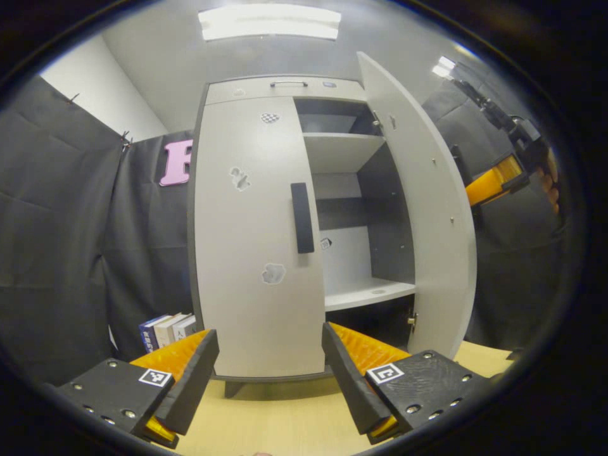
**Question:** From the viewpoint of this shot, is the point at (276, 265) under 50 cm away?
**Answer:** Yes.

**Question:** Depth reading at the point at (346, 201)?
**Answer:** ~79.8 cm.

**Question:** Using depth, how far is the point at (259, 182) from the shoe cabinet seen at (254, 240)?
**Answer:** ~14.3 cm.

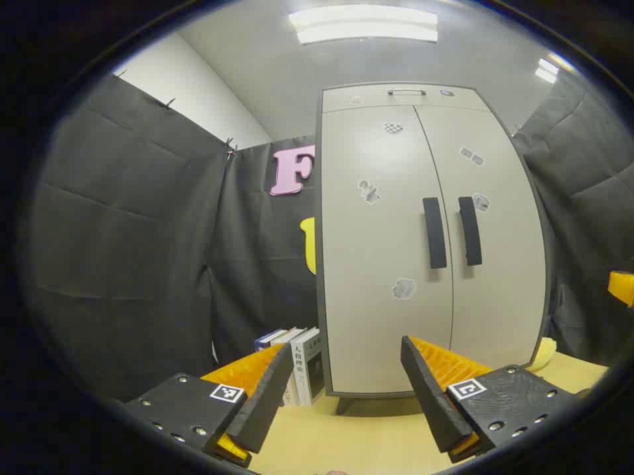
**Question:** From the viewpoint of this shot, is the shoe cabinet seen at (429, 244) under 34 cm away?
**Answer:** Yes.

**Question:** Depth reading at the point at (422, 89)?
**Answer:** ~28.2 cm.

**Question:** Using depth, how far is the point at (470, 251) from the shoe cabinet seen at (429, 244)?
**Answer:** ~5.3 cm.

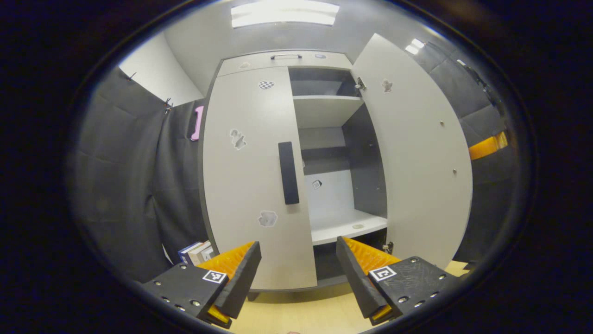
**Question:** From the viewpoint of this shot, is the point at (394, 244) under 60 cm away?
**Answer:** Yes.

**Question:** Depth reading at the point at (230, 215)?
**Answer:** ~32.6 cm.

**Question:** Using depth, how far is the point at (240, 200) from the point at (230, 215)?
**Answer:** ~5.5 cm.

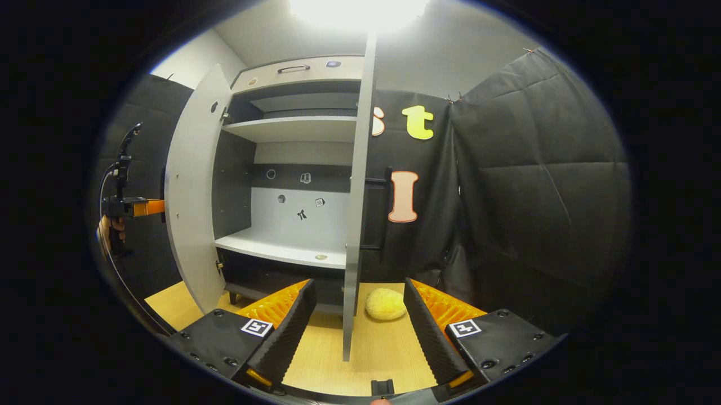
**Question:** From the viewpoint of this shot, is the yellow ball seen at (385, 304) under 30 cm away?
**Answer:** No.

**Question:** Depth reading at the point at (336, 211)?
**Answer:** ~71.9 cm.

**Question:** Using depth, how far is the point at (388, 266) from the point at (336, 211)?
**Answer:** ~54.7 cm.

